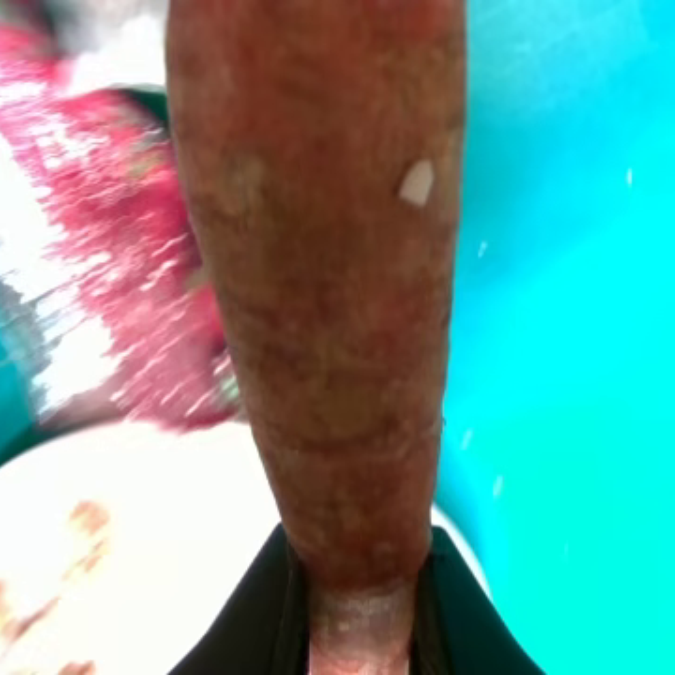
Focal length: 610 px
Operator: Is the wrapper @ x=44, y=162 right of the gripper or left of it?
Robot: left
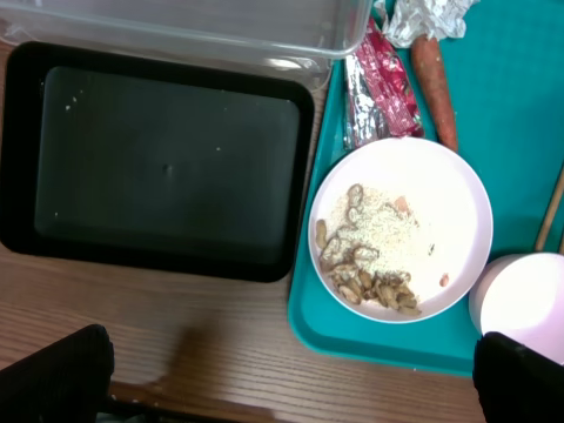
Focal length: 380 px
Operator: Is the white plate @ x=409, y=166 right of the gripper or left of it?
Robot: right
